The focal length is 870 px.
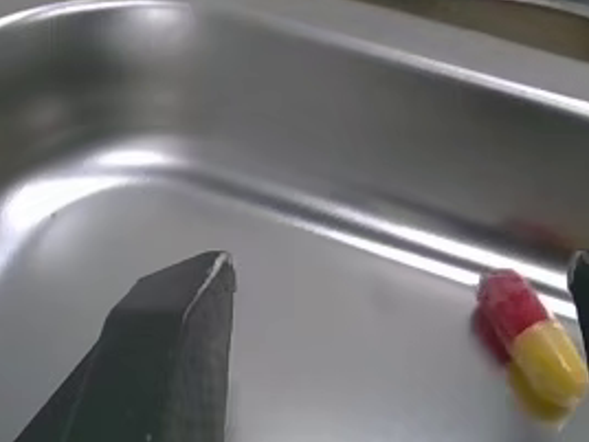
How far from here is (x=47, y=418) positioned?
7.6 cm

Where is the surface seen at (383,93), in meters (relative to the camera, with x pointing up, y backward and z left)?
(0.019, -0.127, -0.013)

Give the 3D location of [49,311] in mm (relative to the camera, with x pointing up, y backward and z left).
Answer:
(-13, -127, 35)

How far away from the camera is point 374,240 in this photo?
0.440 ft

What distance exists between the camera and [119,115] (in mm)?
140

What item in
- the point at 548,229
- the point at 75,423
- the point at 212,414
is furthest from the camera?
the point at 548,229

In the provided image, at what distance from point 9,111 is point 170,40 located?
2.6 cm

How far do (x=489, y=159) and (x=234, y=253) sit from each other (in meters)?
0.041

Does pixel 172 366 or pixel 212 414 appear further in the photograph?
pixel 212 414

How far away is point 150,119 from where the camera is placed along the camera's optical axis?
140 mm

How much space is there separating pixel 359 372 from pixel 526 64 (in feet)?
0.163

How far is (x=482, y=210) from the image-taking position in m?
0.131

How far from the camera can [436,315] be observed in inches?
5.00

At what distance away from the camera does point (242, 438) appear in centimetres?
11.4

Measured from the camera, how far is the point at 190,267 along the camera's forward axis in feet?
0.370

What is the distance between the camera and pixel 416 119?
5.04 inches

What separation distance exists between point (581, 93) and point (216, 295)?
0.188ft

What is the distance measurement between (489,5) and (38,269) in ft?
0.264

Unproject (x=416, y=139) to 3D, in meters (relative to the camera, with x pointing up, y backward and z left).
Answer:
(0.012, -0.130, -0.019)

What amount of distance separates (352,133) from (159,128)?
0.032 metres

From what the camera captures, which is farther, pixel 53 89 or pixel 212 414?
pixel 53 89

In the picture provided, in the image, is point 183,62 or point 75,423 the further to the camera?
point 183,62

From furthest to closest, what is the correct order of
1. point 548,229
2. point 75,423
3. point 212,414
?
point 548,229 → point 212,414 → point 75,423
